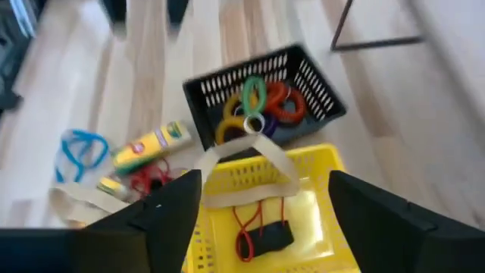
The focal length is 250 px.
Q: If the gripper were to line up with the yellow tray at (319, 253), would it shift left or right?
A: right
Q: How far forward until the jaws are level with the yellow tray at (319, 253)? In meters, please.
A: ~0.097 meters
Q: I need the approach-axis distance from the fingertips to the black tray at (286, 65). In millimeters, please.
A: ~239 millimeters
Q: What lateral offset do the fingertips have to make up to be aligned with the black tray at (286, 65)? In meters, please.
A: 0.047 meters right
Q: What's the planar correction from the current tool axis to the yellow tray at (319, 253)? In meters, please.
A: 0.068 meters right / 0.143 meters down
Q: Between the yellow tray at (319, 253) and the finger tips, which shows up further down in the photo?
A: the yellow tray at (319, 253)
